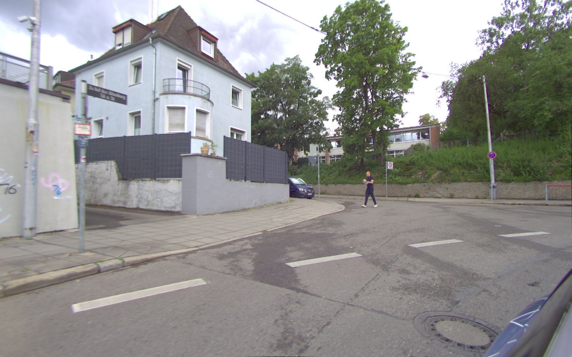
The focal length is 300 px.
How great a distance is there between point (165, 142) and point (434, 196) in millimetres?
20979

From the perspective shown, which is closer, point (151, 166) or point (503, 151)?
point (151, 166)

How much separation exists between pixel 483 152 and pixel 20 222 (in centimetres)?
2693

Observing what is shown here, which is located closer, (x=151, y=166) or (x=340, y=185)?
(x=151, y=166)

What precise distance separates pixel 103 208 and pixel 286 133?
27864 millimetres

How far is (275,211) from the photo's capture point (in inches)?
508

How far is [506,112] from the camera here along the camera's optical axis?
2639 centimetres

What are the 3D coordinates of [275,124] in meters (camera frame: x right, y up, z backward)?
(-0.89, 6.31, -38.47)

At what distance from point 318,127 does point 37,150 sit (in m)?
33.4

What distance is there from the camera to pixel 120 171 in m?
12.9

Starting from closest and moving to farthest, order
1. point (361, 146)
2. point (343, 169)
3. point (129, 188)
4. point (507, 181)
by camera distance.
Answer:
point (129, 188) → point (507, 181) → point (361, 146) → point (343, 169)

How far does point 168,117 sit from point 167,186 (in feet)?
16.5

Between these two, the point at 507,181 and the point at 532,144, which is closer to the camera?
the point at 507,181

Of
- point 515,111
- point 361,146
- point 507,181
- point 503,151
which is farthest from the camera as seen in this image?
point 361,146

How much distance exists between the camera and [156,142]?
12.4 meters

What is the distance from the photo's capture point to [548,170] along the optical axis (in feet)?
61.2

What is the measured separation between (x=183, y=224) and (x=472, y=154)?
22764mm

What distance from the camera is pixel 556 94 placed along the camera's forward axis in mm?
20165

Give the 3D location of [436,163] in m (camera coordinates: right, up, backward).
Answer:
(12.94, 0.95, -24.89)

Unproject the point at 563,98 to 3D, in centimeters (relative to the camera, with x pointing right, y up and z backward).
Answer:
(1881, 493, -1978)

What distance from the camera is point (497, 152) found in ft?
72.3

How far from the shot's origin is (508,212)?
1142 centimetres

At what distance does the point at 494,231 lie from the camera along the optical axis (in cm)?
791
